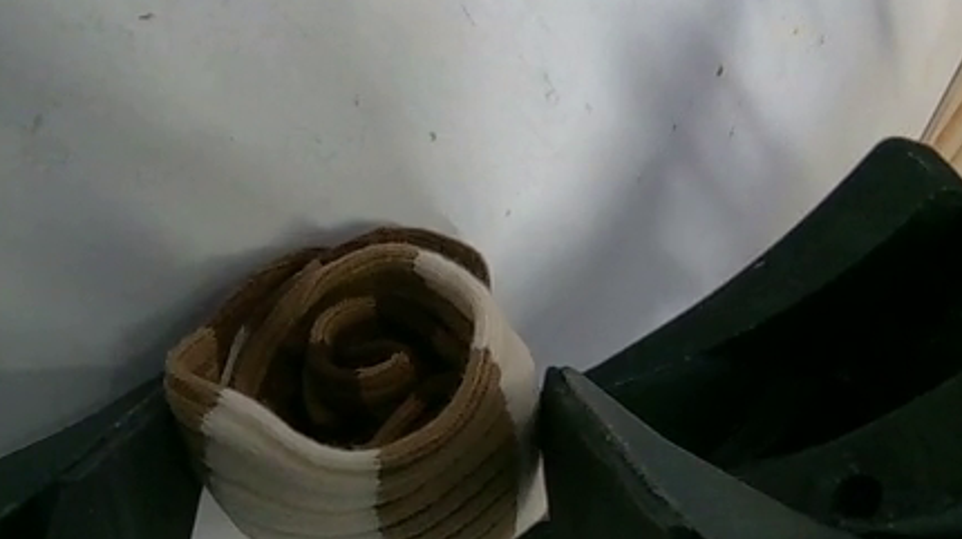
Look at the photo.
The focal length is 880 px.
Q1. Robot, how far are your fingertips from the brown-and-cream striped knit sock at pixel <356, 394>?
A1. 0.5 centimeters

